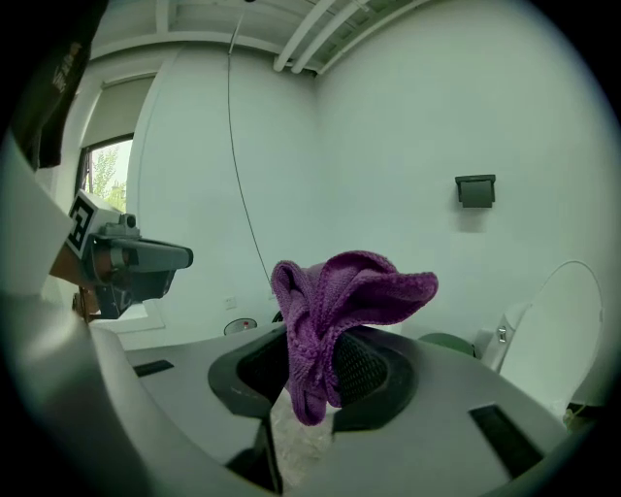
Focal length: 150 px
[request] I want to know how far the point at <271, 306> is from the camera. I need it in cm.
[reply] Roughly 114.0 cm.
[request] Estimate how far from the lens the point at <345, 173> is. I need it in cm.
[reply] Roughly 111.5 cm.
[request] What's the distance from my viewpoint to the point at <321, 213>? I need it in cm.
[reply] Roughly 133.4 cm.
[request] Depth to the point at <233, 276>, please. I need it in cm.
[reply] Roughly 96.6 cm.
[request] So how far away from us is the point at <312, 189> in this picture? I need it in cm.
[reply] Roughly 126.2 cm.
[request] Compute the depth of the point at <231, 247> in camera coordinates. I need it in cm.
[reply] Roughly 94.4 cm.
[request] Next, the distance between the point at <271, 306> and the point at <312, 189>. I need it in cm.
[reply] Roughly 106.9 cm.
